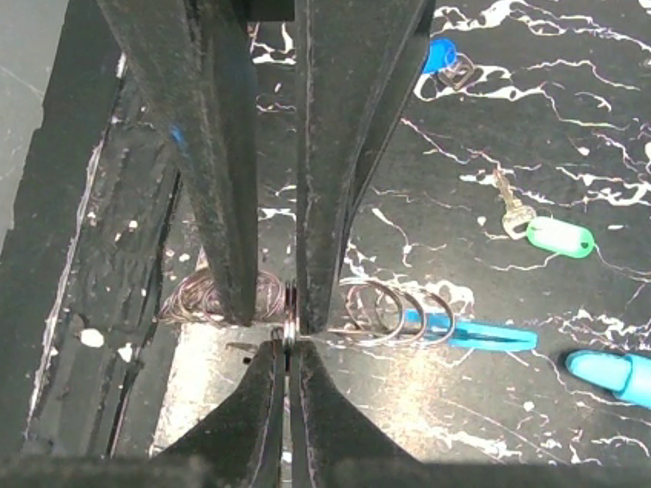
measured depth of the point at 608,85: 45.7 cm
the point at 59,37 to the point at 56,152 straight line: 9.3 cm
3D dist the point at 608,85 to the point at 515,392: 23.5 cm
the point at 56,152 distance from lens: 45.8 cm
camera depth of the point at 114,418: 43.6 cm
